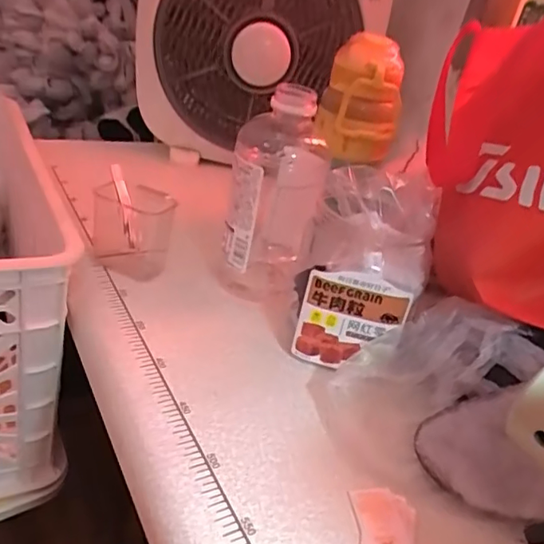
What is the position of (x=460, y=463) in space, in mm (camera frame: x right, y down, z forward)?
(125, 127, 362)

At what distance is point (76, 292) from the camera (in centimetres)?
51.8

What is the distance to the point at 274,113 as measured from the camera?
0.47 meters

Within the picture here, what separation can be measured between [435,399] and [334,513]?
4.79 inches

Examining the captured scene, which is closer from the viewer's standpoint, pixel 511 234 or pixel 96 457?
pixel 511 234

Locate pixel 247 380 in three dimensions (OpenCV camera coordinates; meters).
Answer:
(-0.019, 0.085, 0.427)

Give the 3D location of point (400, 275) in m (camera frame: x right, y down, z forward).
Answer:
(0.101, 0.003, 0.430)

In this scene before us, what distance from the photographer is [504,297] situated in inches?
15.27

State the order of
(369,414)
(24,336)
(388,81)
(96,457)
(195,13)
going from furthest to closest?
(96,457) → (195,13) → (388,81) → (24,336) → (369,414)

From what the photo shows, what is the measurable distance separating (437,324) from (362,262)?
0.08 m

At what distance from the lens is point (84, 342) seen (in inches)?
18.04

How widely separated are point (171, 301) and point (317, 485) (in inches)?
8.78

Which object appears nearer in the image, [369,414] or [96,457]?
[369,414]

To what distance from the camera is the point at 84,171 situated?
80.4 cm

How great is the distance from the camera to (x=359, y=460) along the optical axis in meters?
0.38

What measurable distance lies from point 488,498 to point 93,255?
15.76 inches

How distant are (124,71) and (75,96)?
0.10m

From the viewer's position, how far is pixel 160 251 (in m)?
0.55

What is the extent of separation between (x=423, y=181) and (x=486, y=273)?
98mm

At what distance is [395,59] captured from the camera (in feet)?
1.75

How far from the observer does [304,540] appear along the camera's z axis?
0.32 metres

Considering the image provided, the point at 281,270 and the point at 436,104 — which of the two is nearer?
the point at 436,104

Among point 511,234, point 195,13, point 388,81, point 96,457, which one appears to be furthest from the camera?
point 96,457
